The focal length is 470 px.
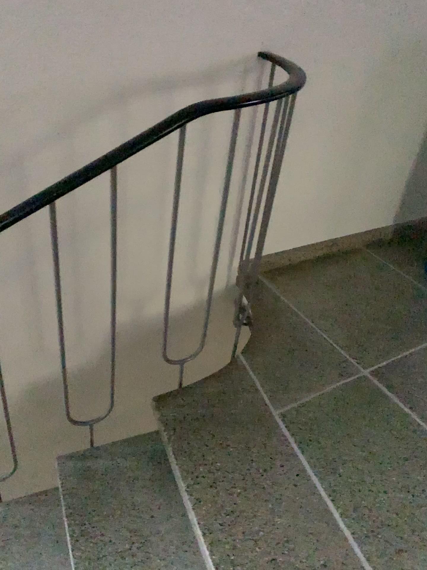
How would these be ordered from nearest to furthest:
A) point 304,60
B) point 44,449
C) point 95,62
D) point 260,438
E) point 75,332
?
point 95,62, point 260,438, point 304,60, point 75,332, point 44,449

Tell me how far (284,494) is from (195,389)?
437 millimetres

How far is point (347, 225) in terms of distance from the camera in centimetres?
238

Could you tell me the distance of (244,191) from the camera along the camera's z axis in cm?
189

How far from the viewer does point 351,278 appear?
7.28 feet

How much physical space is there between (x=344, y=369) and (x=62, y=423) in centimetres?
124

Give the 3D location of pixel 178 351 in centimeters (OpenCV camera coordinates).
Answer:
(-16, 34, 220)

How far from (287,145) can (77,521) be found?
1.50m

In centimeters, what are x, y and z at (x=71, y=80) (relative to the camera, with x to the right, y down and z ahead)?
(-40, -55, 132)

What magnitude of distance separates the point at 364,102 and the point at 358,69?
6.3 inches

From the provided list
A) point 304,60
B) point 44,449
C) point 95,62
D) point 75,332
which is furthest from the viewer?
point 44,449

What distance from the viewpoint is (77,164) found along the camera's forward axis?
146cm

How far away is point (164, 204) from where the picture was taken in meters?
1.72

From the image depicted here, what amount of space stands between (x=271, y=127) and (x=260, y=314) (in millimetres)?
735

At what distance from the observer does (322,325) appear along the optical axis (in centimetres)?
191

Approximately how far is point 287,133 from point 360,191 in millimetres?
644

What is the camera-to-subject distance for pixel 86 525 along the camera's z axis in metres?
1.34

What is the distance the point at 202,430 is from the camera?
1.43 metres

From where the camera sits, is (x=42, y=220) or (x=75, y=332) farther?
(x=75, y=332)

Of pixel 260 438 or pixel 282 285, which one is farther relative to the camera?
pixel 282 285

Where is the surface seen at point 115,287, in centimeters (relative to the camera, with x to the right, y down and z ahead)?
(-34, 3, 165)

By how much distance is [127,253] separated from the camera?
173 cm

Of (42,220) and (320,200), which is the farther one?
(320,200)
